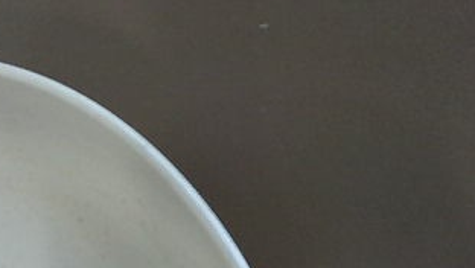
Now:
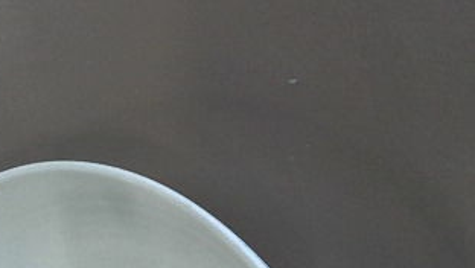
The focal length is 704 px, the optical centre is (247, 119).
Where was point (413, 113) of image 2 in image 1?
[393, 60]
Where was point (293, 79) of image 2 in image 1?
[264, 24]
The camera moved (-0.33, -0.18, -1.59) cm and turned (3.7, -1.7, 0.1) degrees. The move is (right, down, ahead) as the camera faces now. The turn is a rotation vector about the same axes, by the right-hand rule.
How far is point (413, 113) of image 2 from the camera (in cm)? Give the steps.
Same point in image 1: (393, 60)
Lens distortion: small
With the camera's turn undone = (393, 60) rotated by (-3.7, 1.7, -0.1) degrees = (414, 105)
Parallax in y = 105 - 113 = -8 px, too small to triangulate
Depth ≈ 19.8 cm
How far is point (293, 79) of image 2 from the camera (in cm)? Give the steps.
Same point in image 1: (264, 24)
Lens distortion: small
With the camera's turn undone = (264, 24) rotated by (-3.7, 1.7, -0.1) degrees = (285, 70)
Parallax in y = 70 - 79 = -9 px, too small to triangulate
Depth ≈ 21.5 cm
